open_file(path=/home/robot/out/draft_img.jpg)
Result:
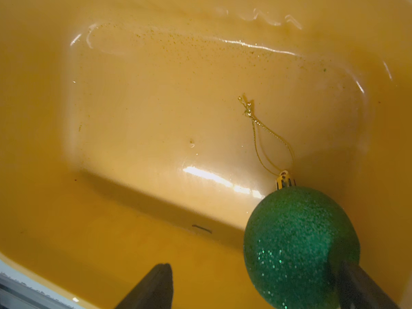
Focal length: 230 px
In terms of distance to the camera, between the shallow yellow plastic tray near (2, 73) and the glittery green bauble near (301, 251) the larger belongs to the shallow yellow plastic tray.
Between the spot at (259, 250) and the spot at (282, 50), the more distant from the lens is the spot at (282, 50).
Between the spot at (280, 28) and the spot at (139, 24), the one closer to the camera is the spot at (280, 28).
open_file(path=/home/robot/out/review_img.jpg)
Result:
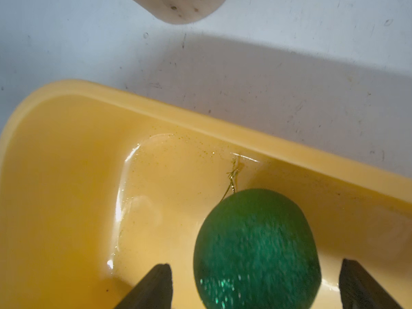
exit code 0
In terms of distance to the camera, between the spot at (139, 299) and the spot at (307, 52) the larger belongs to the spot at (307, 52).
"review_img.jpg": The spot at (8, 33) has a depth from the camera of twenty-one centimetres.
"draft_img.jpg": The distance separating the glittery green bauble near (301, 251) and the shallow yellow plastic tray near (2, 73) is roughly nineteen centimetres.
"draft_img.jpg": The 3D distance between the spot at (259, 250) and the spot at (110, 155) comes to fourteen centimetres.
